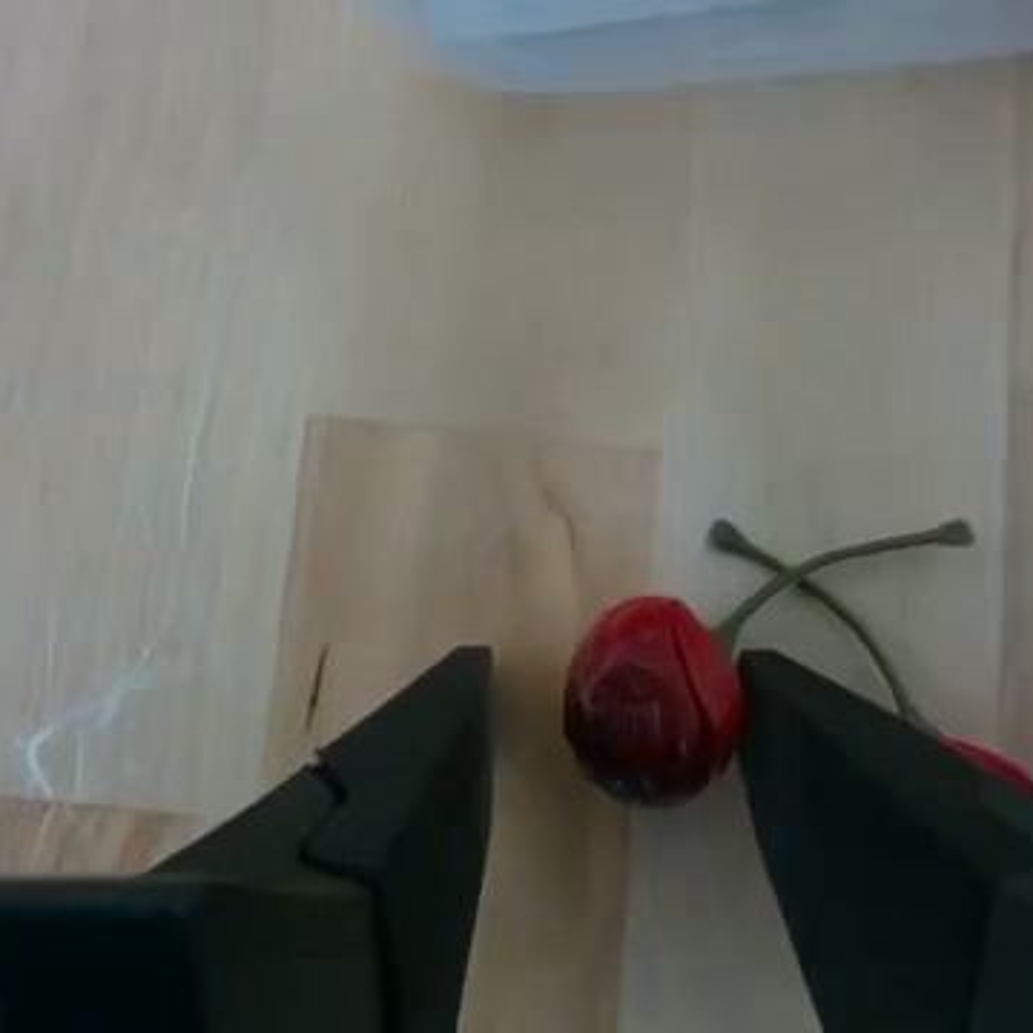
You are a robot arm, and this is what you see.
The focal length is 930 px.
I need the width of the red cherry at <655, 707>.
=> 20 mm, roughly.
Estimate the distance from the camera to the red cherry at <655, 707>.
=> I'd estimate 98 mm.
